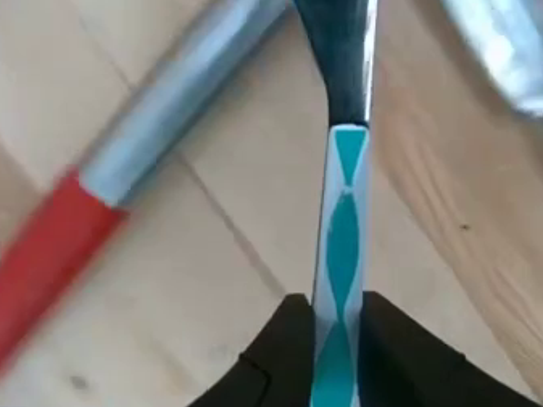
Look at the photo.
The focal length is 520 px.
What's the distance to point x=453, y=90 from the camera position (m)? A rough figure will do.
Estimated at 0.14 meters.
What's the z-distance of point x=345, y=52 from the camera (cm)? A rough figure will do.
Around 9 centimeters.
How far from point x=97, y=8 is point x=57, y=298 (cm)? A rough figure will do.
Just about 9 centimeters.
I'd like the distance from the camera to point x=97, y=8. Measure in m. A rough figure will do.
Somewhere near 0.15 meters.
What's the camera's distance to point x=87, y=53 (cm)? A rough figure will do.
I'd estimate 15 centimeters.
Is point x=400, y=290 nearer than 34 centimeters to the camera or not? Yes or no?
yes
